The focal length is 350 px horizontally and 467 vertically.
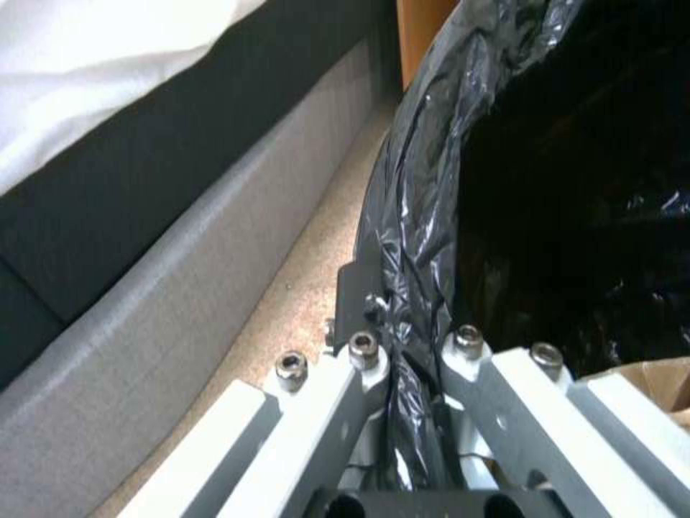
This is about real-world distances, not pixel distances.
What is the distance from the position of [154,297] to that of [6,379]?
0.152 m

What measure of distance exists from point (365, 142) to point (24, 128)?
2.202 ft

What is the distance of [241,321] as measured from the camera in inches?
23.92

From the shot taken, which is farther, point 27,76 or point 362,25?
point 362,25

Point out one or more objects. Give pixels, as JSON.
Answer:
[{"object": "bag liner", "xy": [410, 237]}]

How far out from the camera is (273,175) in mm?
598

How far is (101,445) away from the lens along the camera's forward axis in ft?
1.465

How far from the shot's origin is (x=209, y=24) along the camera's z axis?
424 mm

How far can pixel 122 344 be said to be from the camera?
424 millimetres

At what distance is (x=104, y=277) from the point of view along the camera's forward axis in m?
0.420

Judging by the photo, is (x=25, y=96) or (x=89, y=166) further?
(x=89, y=166)

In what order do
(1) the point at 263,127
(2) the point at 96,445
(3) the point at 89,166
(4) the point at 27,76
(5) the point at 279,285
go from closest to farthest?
(4) the point at 27,76, (3) the point at 89,166, (2) the point at 96,445, (1) the point at 263,127, (5) the point at 279,285

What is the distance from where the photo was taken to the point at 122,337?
1.383 feet

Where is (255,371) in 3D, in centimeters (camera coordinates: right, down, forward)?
(-14.3, 13.1, 55.6)

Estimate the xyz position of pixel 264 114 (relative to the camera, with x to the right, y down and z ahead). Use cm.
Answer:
(-12.9, -17.5, 55.4)

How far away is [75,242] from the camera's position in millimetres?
383

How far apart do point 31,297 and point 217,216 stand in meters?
0.217

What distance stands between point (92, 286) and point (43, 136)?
0.456 feet
